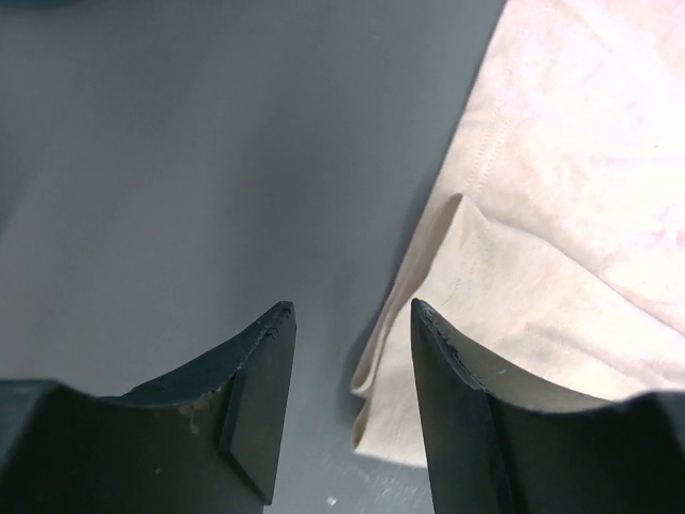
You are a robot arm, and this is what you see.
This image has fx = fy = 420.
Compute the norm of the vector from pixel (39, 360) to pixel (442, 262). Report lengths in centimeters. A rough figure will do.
18 cm
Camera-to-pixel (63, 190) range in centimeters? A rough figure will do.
18 cm
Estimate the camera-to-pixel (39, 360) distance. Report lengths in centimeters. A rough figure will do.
18 cm
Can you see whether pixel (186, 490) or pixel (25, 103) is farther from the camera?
pixel (25, 103)
